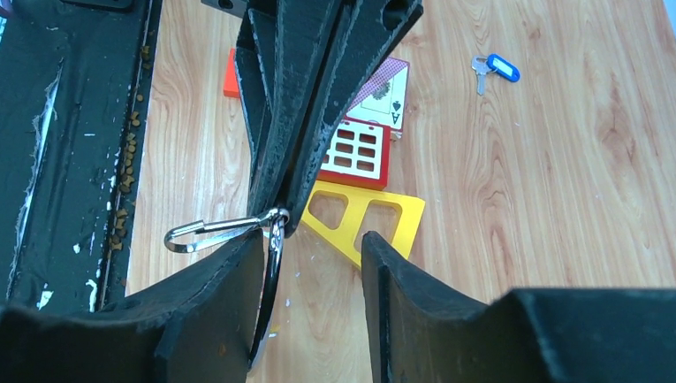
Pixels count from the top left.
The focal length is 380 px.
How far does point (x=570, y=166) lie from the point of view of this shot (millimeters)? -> ~457mm
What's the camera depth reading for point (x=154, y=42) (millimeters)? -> ~383mm
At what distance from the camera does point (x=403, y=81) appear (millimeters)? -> ~412mm
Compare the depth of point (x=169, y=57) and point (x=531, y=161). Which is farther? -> point (x=531, y=161)
